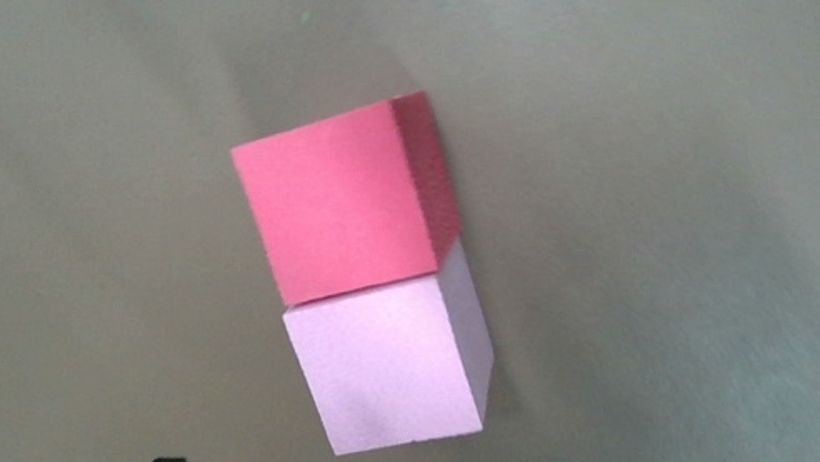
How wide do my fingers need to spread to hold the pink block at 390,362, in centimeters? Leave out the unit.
7.5
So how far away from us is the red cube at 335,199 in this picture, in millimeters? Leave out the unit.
219
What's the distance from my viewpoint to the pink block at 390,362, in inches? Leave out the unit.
9.1
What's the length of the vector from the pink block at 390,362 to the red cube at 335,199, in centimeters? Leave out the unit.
6.1
